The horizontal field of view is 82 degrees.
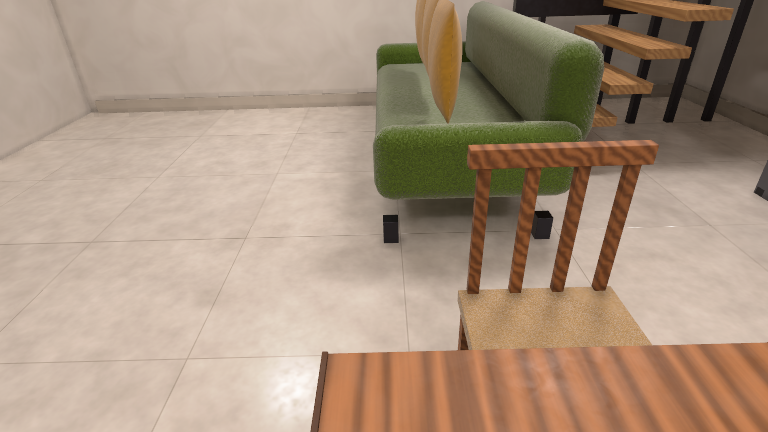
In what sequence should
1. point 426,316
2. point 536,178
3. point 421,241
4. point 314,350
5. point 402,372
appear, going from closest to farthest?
point 402,372, point 536,178, point 314,350, point 426,316, point 421,241

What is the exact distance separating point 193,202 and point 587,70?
92.06 inches

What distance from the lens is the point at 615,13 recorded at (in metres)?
3.432

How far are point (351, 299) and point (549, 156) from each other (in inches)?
46.50

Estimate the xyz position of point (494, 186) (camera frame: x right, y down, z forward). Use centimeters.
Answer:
(50.7, -13.5, 202.2)

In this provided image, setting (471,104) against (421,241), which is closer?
(421,241)

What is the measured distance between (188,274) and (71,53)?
3.597m

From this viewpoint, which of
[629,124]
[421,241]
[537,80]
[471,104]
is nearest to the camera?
[537,80]

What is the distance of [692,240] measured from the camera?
228.9cm

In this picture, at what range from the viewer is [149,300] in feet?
6.529

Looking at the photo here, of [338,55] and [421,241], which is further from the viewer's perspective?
[338,55]

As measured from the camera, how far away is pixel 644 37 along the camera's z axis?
9.576 feet

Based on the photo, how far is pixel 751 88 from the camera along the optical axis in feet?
12.255

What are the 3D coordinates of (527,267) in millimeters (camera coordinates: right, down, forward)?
(693, 249, 2128)

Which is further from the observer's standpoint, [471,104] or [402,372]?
[471,104]

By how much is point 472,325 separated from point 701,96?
446.3 centimetres

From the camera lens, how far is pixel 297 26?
4.244 metres

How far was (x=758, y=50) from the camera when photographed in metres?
3.656

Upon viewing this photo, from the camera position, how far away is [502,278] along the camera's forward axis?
2060 millimetres

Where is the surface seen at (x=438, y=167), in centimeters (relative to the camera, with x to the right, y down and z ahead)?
(24.4, -21.7, 197.2)

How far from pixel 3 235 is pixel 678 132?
4.832m

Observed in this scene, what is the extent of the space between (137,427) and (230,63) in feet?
12.390

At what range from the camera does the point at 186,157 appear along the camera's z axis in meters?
3.476
